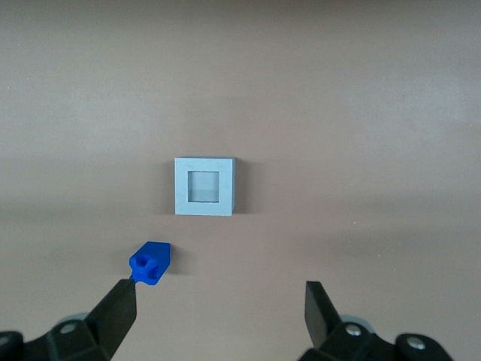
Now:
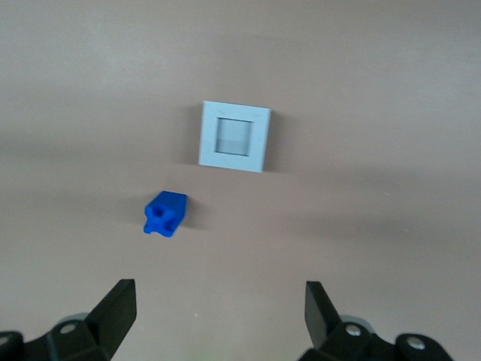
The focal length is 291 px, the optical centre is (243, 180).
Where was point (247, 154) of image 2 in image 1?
[218, 201]
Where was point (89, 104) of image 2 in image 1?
[75, 170]
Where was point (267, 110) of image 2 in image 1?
[231, 160]
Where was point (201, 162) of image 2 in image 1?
[177, 212]
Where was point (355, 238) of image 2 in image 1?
[331, 267]
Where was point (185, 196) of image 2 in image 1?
[168, 245]
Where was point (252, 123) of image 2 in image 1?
[219, 173]
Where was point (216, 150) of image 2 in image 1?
[189, 200]
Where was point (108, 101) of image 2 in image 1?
[93, 165]
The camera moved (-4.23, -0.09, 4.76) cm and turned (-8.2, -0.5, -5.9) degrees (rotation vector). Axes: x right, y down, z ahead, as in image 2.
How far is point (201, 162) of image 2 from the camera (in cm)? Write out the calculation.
In image 1: (177, 212)
Lens distortion: small
Corrected for the turn = (177, 212) rotated by (8.2, 0.5, 5.9) degrees = (179, 163)
Disparity in x = 179 - 201 = -22 px
Pixels from centre = 179 - 243 = -64 px
Depth = (focal length * move right - pixels from centre * move ahead) / disparity = (291 * (-4.23) - (-64) * 4.76) / (-22) = (-1230.93 - (-304.64)) / (-22) = -926.29 / (-22) = 42.1 cm
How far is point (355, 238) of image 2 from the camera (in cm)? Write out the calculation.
In image 1: (331, 267)
Lens distortion: small
Corrected for the turn = (331, 267) rotated by (8.2, 0.5, 5.9) degrees = (324, 232)
Disparity in x = 324 - 355 = -31 px
Pixels from centre = 324 - 243 = 81 px
Depth = (focal length * move right - pixels from centre * move ahead) / disparity = (291 * (-4.23) - 81 * 4.76) / (-31) = (-1230.93 - 385.56) / (-31) = -1616.49 / (-31) = 52.1 cm
